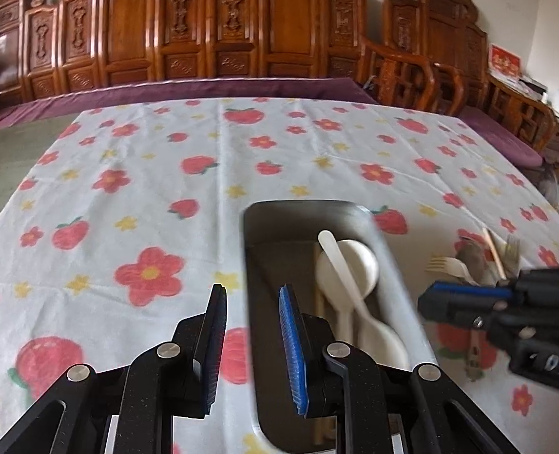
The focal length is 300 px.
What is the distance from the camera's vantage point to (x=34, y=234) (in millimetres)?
277

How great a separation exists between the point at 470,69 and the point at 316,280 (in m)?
1.672

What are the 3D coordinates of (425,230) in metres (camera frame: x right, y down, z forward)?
(0.187, 0.005, 0.351)

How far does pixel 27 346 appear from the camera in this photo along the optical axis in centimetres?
18.1

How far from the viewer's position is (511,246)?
1.127 feet

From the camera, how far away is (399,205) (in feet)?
1.253

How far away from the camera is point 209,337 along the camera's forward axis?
8.8 centimetres

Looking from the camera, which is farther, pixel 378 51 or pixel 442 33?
pixel 442 33

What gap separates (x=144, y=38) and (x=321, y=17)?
76.8cm

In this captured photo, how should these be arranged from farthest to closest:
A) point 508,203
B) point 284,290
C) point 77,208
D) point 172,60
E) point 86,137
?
1. point 172,60
2. point 86,137
3. point 508,203
4. point 77,208
5. point 284,290

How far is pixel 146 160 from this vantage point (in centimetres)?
40.9

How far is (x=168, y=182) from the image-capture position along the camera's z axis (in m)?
0.373

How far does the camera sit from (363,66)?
116.0 cm

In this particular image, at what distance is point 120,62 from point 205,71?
1.279 ft

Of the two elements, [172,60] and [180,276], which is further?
[172,60]

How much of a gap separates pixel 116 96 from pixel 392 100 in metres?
1.023

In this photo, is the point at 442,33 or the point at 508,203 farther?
the point at 442,33

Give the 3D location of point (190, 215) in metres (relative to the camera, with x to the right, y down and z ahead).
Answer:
(-0.100, -0.013, 0.330)

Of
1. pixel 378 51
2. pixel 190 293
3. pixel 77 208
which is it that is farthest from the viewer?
pixel 378 51

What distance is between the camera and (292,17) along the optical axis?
105.1cm

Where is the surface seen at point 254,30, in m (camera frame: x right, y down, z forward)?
(-0.088, -0.822, 1.058)

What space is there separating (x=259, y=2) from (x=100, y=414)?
1366 millimetres

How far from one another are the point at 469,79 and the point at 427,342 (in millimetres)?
1693
